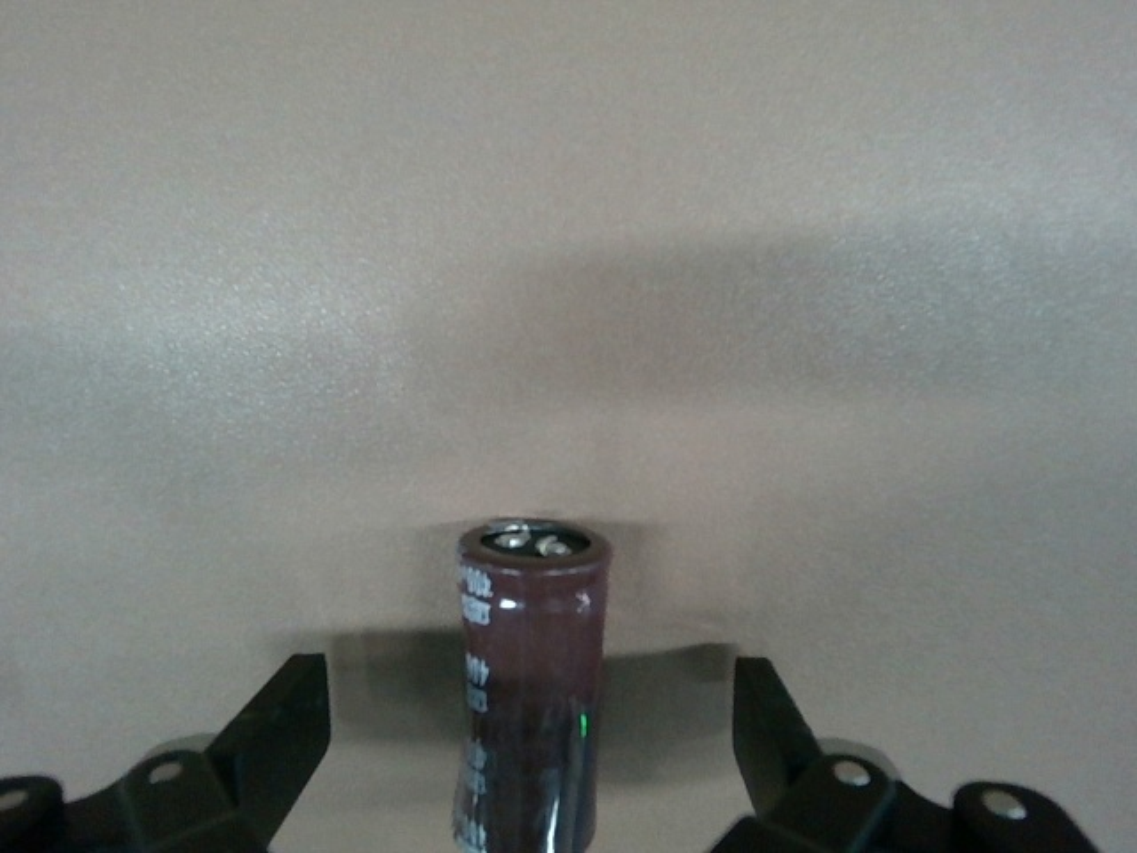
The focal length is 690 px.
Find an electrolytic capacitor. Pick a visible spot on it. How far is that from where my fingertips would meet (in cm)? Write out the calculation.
Where the fingertips would meet: pixel (530, 694), depth ≈ 16.4 cm
Electrolytic capacitor: pixel (530, 693), depth ≈ 12.2 cm
Ahead = object depth − fingertip depth = 12.2 − 16.4 = -4.2 cm
Right of the fingertips ≈ 0.3 cm
Down from the fingertips ≈ -1.6 cm
Straight-line distance = √(ahead² + right² + down²) = √((-4.2)² + 0.3² + (-1.6)²) = 4.5 cm
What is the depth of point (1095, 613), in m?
0.148
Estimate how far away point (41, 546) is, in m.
0.150
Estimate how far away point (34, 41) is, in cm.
13.3
